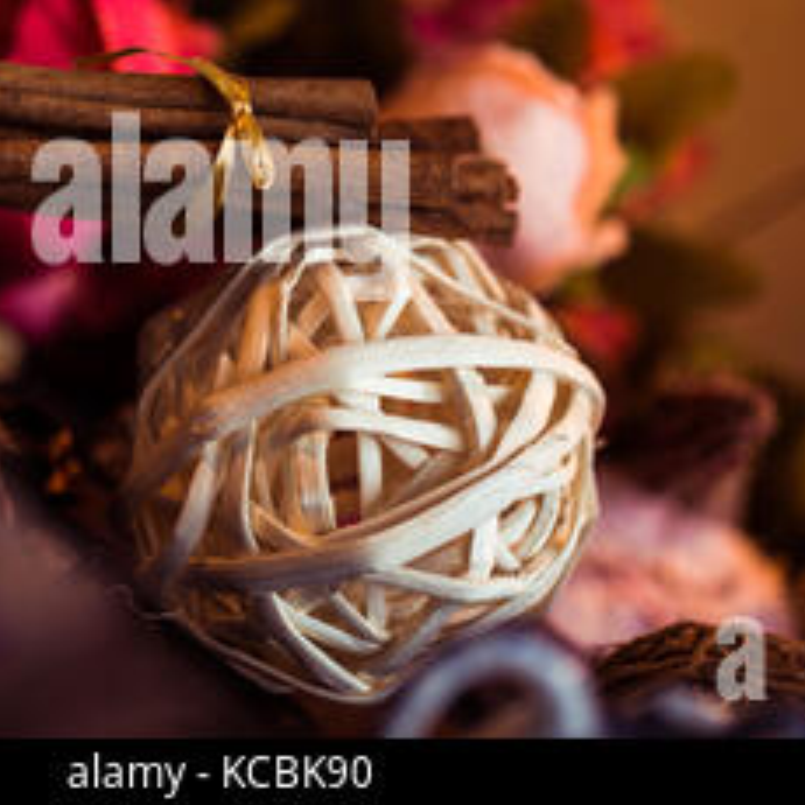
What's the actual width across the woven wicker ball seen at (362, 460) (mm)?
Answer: 50
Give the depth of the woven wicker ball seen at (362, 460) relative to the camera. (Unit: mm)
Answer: 186
